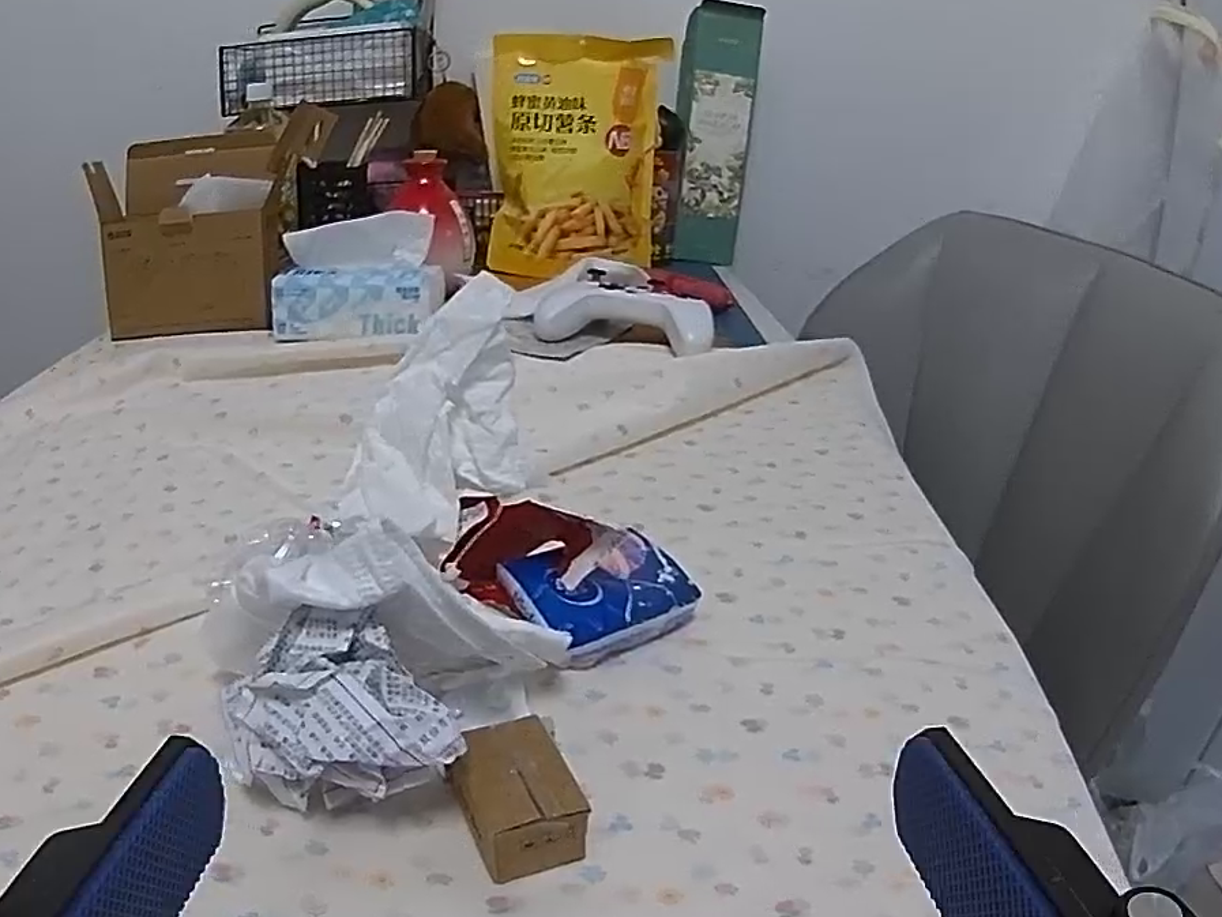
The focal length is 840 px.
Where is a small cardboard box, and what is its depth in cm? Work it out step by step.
Position in the image: (522, 816)
Edge pixels: (466, 823), (573, 774)
Span in pixels = √((573 - 466)² + (823 - 774)²) = 118 px
True span ≈ 3.6 cm
Depth = focal length × true span / span in pixels = 840 × 3.6 / 118 = 25.6 cm
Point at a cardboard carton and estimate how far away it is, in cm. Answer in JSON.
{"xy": [188, 248], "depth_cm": 67.3}
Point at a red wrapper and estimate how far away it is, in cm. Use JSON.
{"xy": [508, 541], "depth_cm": 35.4}
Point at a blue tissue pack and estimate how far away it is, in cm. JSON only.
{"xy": [604, 596], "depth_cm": 34.3}
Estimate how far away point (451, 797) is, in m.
0.27
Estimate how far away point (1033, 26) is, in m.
0.94
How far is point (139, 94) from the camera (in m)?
1.02
